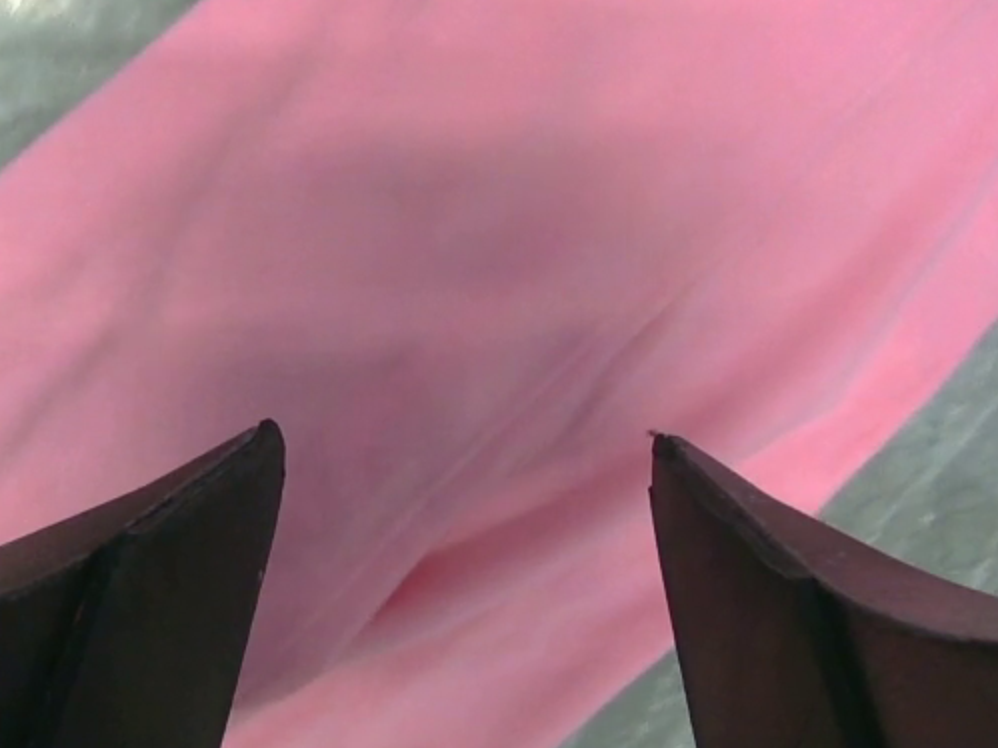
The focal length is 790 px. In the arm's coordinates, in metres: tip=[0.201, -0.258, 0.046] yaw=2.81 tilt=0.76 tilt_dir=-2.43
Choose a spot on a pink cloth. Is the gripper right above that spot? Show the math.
Pink cloth: at (531, 169)
Spot straight below the gripper: (402, 395)
Offset right in the picture ≈ 0.031 m
Offset up in the picture ≈ 0.051 m
Picture right, in the arm's axes = (cos(yaw), sin(yaw)) = (cos(2.81), sin(2.81)) = (-0.946, 0.326)
Picture up, in the arm's axes = (-sin(yaw), cos(yaw)) = (-0.326, -0.946)
Move = offset right * picture right + offset up * picture up = 0.031 * (-0.946, 0.326) + 0.051 * (-0.326, -0.946) = (-0.046, -0.038) m
Goal = tip + move = (0.201, -0.258) + (-0.046, -0.038) = (0.155, -0.296) m
Distance to move = sqrt((-0.046)^2 + (-0.038)^2) = 0.060 m
Lined up (within 0.02 m)? 0.060 >= 0.02, so no
